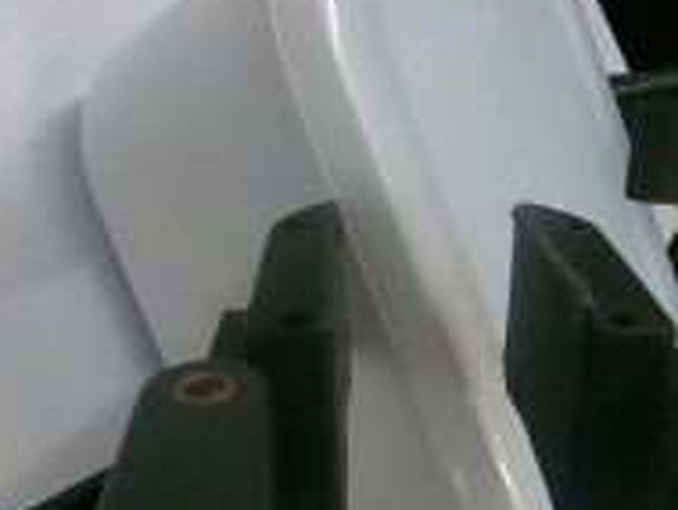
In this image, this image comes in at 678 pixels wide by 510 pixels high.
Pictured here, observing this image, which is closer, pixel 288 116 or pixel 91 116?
pixel 288 116

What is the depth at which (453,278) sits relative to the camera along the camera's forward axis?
10.4 centimetres

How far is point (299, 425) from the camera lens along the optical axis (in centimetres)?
7.8

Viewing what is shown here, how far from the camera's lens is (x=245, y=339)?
0.077 metres

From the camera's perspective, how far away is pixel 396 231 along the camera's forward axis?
0.101 metres

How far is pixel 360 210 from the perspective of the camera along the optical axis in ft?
0.334

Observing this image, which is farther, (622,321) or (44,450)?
(44,450)

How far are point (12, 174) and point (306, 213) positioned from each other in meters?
0.064

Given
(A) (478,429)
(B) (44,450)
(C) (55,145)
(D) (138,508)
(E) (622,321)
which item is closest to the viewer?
(D) (138,508)

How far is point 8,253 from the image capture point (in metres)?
0.133

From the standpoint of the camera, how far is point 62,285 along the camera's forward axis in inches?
5.46

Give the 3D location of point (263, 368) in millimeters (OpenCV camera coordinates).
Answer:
(-7, 11, 77)

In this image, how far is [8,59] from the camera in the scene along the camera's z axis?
14.5 centimetres

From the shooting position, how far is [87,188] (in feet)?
0.489

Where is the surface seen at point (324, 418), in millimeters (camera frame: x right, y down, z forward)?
(-1, 17, 78)

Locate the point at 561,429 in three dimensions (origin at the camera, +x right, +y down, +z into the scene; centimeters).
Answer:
(2.5, 1.9, 8.4)

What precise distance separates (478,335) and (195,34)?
60mm

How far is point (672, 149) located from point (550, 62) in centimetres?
3.5

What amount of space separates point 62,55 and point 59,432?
0.238ft

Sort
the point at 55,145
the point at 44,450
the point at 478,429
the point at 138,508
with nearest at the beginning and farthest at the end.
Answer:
the point at 138,508 → the point at 478,429 → the point at 44,450 → the point at 55,145
